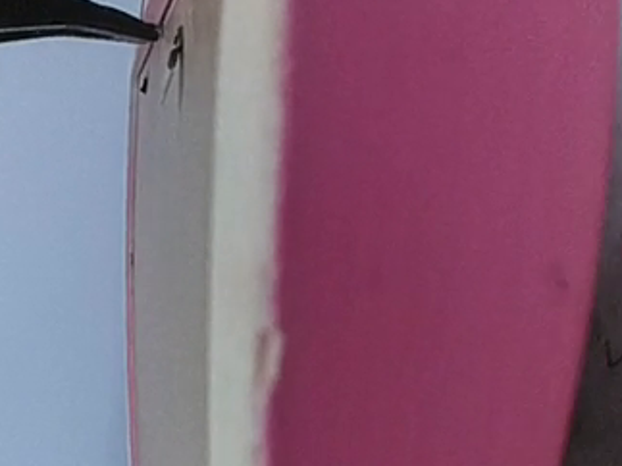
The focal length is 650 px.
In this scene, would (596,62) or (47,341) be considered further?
(47,341)

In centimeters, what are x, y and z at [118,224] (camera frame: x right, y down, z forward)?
(-20.0, -1.1, 65.6)

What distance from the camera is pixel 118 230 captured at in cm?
65.7

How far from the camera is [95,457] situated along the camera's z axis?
0.69 m

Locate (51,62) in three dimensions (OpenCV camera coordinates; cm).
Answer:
(-26.1, -17.7, 61.0)

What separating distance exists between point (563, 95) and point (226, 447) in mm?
35

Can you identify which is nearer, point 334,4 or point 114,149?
point 334,4

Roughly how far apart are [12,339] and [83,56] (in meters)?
0.31

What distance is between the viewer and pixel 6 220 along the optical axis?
62.3 centimetres

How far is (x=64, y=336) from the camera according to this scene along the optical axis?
25.93 inches

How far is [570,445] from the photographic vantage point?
9.3 centimetres

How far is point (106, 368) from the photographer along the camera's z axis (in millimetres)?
677

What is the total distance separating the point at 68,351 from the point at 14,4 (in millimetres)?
560

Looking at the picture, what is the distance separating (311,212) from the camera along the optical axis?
0.130 feet

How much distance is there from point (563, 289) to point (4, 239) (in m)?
0.67

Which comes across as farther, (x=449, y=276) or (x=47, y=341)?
(x=47, y=341)

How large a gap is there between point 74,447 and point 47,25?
619 millimetres

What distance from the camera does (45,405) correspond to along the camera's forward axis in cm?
66.4

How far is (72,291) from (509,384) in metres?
0.67

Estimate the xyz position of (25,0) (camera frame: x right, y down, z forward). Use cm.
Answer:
(-8.2, -6.9, 16.9)

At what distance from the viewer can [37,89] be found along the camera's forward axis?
0.61 metres
